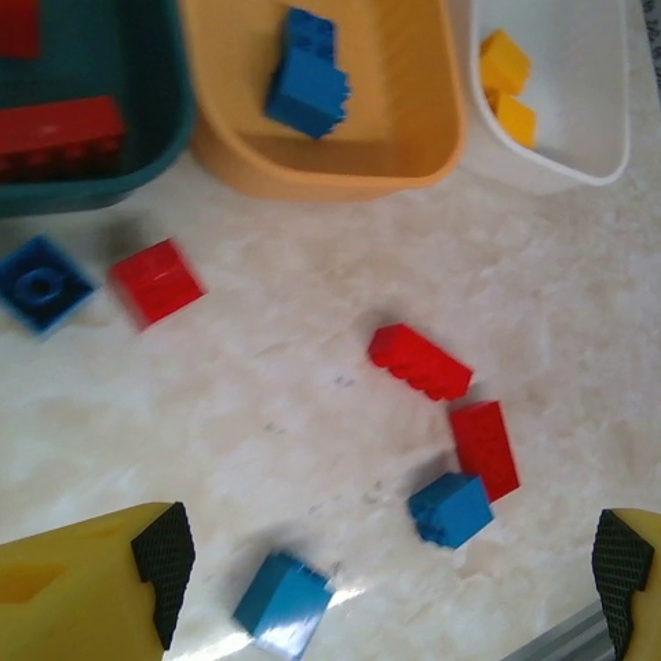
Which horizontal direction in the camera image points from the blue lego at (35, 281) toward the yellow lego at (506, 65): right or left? right
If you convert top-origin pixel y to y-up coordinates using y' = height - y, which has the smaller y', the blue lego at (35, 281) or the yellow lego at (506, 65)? the blue lego
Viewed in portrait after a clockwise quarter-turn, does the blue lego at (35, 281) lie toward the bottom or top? top
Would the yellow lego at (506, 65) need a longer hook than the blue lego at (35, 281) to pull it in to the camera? yes
